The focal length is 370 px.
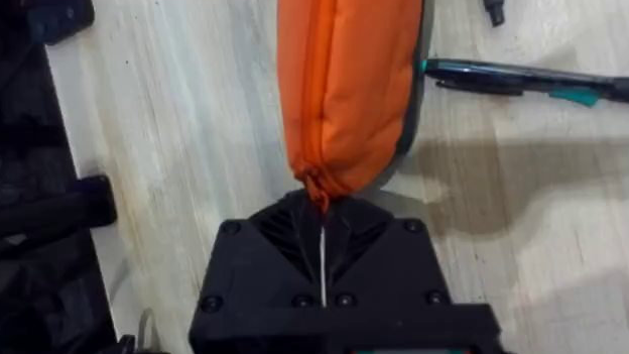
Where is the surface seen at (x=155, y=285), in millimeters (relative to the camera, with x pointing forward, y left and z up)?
(331, 141, -97)

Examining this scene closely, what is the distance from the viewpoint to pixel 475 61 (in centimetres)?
21.1

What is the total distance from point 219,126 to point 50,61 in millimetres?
194

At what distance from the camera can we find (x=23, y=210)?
0.932ft

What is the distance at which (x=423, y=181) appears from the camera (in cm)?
23.1

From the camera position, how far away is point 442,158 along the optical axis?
8.86 inches

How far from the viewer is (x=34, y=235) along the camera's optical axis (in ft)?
0.972

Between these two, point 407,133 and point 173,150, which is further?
point 173,150

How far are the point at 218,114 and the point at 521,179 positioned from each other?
211mm

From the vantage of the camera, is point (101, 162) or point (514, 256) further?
point (101, 162)

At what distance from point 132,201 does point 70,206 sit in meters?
0.049

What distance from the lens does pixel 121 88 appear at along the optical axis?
12.44 inches

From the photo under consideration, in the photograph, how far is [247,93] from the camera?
0.271m

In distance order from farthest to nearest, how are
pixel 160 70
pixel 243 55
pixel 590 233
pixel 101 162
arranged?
pixel 101 162 → pixel 160 70 → pixel 243 55 → pixel 590 233

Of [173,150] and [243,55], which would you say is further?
[173,150]

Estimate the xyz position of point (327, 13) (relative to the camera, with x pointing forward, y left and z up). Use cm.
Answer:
(16.9, -0.6, 7.6)

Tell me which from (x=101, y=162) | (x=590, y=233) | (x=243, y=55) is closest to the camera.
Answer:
(x=590, y=233)

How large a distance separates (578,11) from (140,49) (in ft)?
0.995

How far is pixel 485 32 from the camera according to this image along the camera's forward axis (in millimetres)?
207

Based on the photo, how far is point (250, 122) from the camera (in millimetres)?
273

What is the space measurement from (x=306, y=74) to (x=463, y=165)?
0.113 meters

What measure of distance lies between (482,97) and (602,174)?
0.245ft

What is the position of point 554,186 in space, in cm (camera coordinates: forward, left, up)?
(20.4, -13.4, -0.5)
